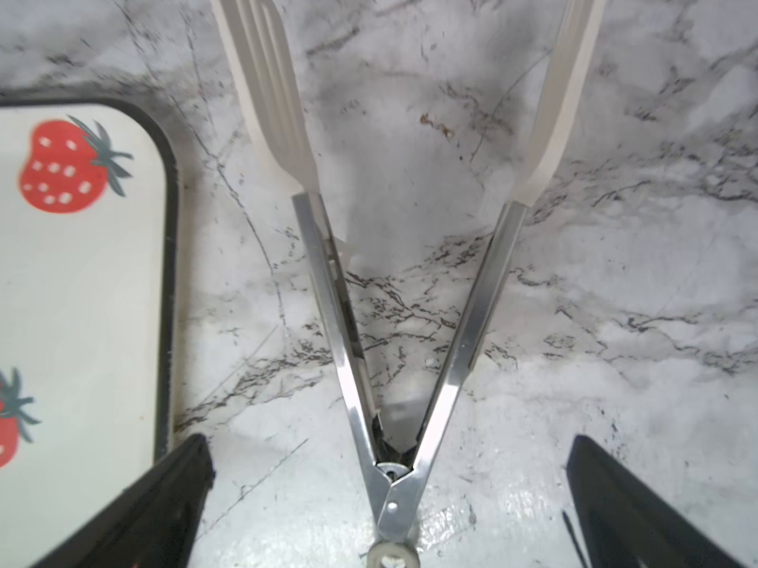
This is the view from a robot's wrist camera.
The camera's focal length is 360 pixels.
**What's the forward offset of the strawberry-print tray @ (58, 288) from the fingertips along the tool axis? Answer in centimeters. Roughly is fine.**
10 centimeters.

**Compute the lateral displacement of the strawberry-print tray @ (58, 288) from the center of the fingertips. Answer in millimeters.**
Left: 185 millimeters.

